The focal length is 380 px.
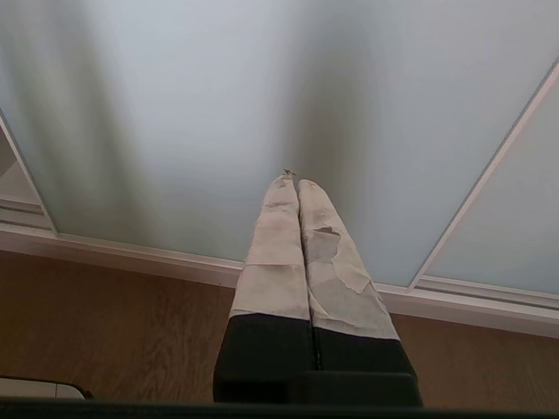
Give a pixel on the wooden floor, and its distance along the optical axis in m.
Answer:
(59, 314), 0.783 m

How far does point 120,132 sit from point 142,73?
0.406 feet

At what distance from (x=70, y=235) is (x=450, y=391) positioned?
90.8cm

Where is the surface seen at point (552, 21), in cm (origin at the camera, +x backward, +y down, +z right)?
(-42.6, -20.7, 29.8)

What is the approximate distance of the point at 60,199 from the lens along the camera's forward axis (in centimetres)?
74.3

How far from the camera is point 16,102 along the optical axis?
0.58 metres

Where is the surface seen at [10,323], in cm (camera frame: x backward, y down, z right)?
(-75.6, 24.0, -56.8)

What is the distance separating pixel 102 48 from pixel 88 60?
0.108 feet

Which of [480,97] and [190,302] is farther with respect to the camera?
[190,302]

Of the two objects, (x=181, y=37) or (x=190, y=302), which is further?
(x=190, y=302)

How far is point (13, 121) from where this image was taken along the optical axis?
61.2 cm

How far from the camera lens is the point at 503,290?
82.5 cm

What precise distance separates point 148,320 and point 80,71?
52.1cm

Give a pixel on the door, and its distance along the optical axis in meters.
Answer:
[176,116], 0.571 meters

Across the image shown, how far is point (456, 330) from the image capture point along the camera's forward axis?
35.54 inches

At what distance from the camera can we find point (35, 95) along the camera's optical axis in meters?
0.57

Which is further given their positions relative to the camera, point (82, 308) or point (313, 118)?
point (82, 308)

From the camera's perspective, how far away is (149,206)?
2.395ft

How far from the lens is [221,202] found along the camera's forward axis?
699mm
